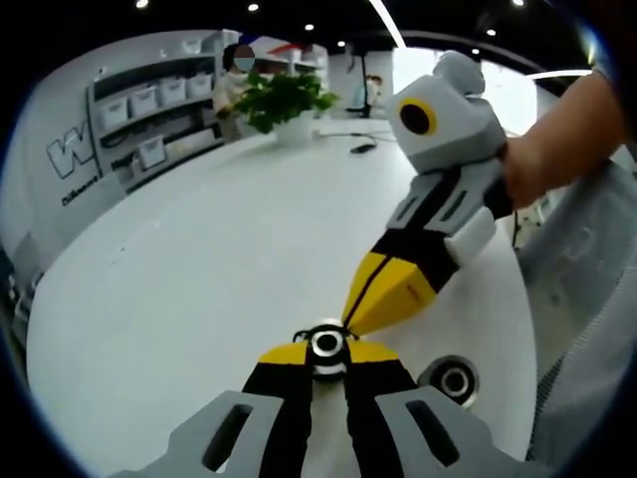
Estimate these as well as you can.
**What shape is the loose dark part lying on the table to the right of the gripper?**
It is round, with a ring-like face.

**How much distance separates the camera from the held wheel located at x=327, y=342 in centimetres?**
roughly 12.3 centimeters

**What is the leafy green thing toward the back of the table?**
It is a bushy plant in a white pot.

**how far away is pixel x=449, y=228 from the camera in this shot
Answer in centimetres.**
roughly 9.3 centimeters

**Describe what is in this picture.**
A fisheye view shows a gray, black and yellow gripper at a white table holding a small round part, while a second similar device reaches in from the right, with a potted plant and shelves of bins in the background.

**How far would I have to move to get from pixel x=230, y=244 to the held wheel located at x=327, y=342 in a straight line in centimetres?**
roughly 18.0 centimeters

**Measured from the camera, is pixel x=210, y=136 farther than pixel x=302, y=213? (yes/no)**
yes

